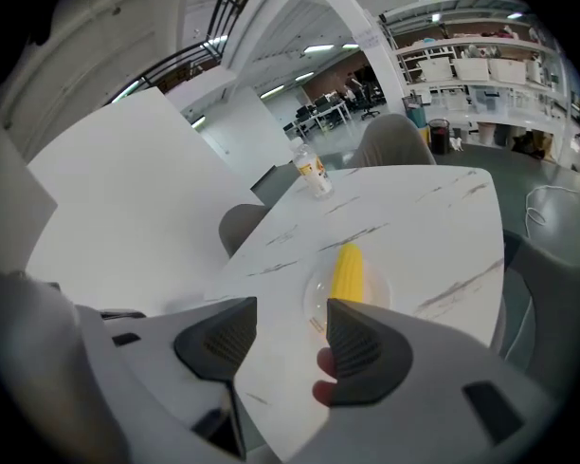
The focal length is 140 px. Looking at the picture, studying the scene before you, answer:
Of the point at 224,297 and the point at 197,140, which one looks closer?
the point at 224,297

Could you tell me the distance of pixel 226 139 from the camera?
3.15 meters

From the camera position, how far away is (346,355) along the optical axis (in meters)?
0.07

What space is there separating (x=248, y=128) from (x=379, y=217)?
14.548ft

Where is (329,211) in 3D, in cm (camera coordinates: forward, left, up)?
(39.3, -11.1, 5.9)

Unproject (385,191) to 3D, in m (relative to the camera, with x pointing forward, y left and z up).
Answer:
(0.316, -0.241, 0.103)

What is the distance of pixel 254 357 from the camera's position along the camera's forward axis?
24.0 cm

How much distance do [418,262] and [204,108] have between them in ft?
15.21

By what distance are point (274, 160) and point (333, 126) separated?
273.6 cm

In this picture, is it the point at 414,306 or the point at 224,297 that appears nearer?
the point at 414,306

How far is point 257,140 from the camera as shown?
11.833ft

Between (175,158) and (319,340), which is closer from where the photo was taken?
(319,340)

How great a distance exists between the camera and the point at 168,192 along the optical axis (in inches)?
31.30

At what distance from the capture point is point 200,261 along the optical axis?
0.94 m

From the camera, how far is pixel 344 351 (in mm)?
67

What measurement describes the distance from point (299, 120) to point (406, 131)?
5.93 m

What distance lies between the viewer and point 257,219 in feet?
2.78
